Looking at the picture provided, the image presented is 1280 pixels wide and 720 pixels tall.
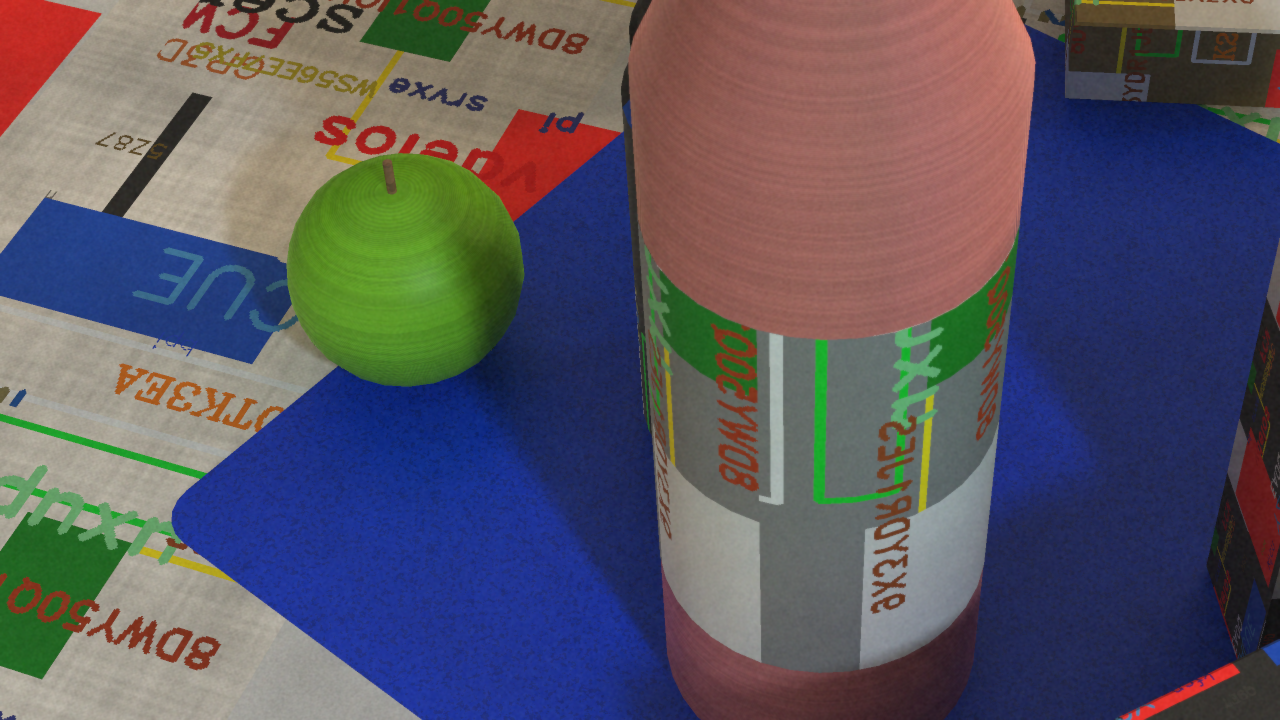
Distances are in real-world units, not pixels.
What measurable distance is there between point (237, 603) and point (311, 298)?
0.265ft

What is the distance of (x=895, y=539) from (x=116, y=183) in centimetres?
31.1

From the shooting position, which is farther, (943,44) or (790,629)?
(790,629)

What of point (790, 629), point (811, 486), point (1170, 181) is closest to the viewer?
point (811, 486)

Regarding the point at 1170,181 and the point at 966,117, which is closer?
the point at 966,117

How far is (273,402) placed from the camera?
631 mm

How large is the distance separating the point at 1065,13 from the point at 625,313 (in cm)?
18.3

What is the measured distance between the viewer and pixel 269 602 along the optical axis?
0.585m

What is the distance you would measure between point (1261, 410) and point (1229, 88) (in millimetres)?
195

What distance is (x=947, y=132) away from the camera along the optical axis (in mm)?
407

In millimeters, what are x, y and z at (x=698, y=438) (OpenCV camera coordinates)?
(12, 16, 473)

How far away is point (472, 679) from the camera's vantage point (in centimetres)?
56.7

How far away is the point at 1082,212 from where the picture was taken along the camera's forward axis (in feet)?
2.181

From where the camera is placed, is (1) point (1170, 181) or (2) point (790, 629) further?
(1) point (1170, 181)

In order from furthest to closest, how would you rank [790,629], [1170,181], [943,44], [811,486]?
[1170,181] → [790,629] → [811,486] → [943,44]

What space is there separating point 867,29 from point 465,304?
0.224m

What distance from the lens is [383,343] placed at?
1.958ft

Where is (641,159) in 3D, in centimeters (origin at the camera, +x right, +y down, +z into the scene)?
(0.0, -3.8, 43.5)

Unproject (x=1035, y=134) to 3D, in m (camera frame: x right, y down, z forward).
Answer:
(0.118, -0.067, 0.688)

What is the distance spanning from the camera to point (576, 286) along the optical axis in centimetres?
65.5

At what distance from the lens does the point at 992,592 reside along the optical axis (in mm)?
577

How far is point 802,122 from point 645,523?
0.214 meters

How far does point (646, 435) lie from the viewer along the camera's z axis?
61.6 centimetres
